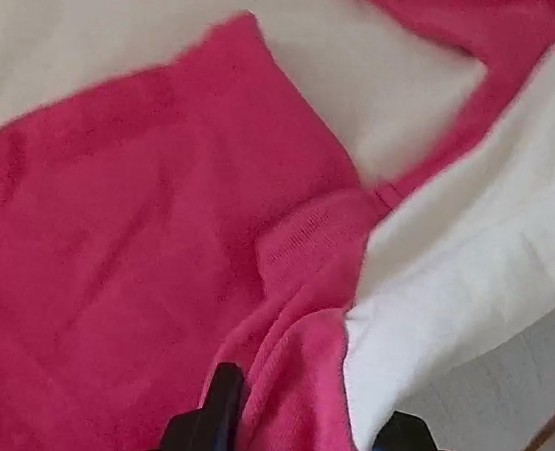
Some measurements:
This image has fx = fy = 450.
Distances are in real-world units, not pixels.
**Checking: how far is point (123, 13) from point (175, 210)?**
Taking depth into account, point (123, 13) and point (175, 210) are 0.105 metres apart.

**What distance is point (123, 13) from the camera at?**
Seen from the camera, point (123, 13) lies at a depth of 0.187 metres.

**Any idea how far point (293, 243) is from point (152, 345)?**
The distance from point (293, 243) to point (152, 345) is 0.058 metres.

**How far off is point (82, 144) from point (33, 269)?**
Going straight from point (33, 269) to point (82, 144) covers 0.051 metres.

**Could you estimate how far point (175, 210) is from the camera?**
The photo places point (175, 210) at a depth of 0.158 metres.

